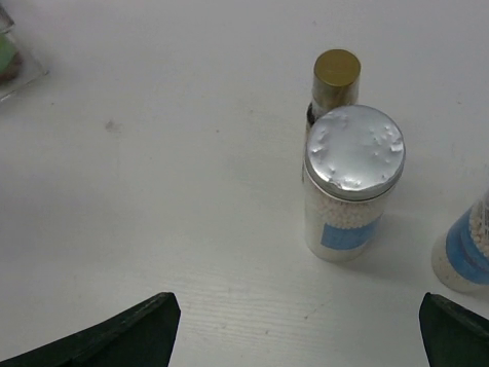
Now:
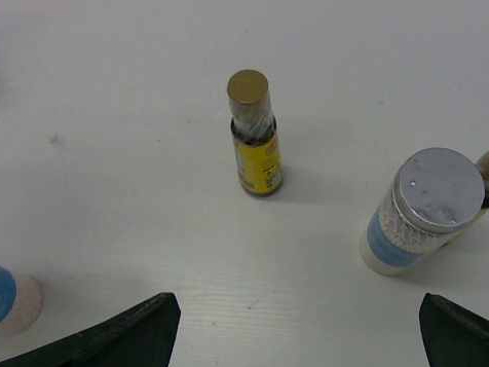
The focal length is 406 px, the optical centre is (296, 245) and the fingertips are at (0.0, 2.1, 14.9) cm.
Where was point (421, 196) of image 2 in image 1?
out of view
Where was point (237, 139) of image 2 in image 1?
[314, 128]
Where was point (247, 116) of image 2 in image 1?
[331, 102]
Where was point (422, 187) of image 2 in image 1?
out of view
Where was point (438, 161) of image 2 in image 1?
out of view
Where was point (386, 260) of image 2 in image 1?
[468, 275]
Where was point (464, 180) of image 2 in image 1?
out of view
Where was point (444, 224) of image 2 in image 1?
out of view
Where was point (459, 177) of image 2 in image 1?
out of view
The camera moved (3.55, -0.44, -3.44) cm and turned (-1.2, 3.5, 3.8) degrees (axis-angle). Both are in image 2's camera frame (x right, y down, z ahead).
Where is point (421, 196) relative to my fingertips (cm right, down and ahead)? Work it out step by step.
Same point in image 1: out of view, so can't triangulate
Estimated depth ≈ 25.9 cm
Right of the camera = (x − centre x) × depth / focal length = (421 − 296) × 25.9 / 406 = 8.0 cm
Down from the camera = (y − centre y) × depth / focal length = (196 − 245) × 25.9 / 406 = -3.1 cm
Offset = (right, down, depth) − fingertips = (8.0, -3.1, 25.9) − (0.0, 2.1, 14.9) = (8.0, -5.2, 11.0) cm
Between the fingers? no
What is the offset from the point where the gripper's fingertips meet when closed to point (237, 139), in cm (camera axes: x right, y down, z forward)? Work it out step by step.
Same point in image 1: (314, 128)
Lens distortion: small
With the camera's turn undone = (314, 128) rotated by (1.2, -3.5, -3.8) degrees = (281, 119)
Parallax in x = 281 − 237 = 44 px
Pixels from centre = 281 − 296 = -15 px
Depth = (focal length × move right − pixels from centre × move ahead) / parallax = (406 × 3.55 − (-15) × (-3.44)) / 44 = (1441.3 − 51.6) / 44 = 1389.7 / 44 = 31.6 cm
Right of the camera = (x − centre x) × depth / focal length = (237 − 296) × 31.6 / 406 = -4.6 cm
Down from the camera = (y − centre y) × depth / focal length = (139 − 245) × 31.6 / 406 = -8.3 cm
Offset = (right, down, depth) − fingertips = (-4.6, -8.3, 31.6) − (0.0, 2.1, 14.9) = (-4.6, -10.4, 16.7) cm
Between the fingers? no
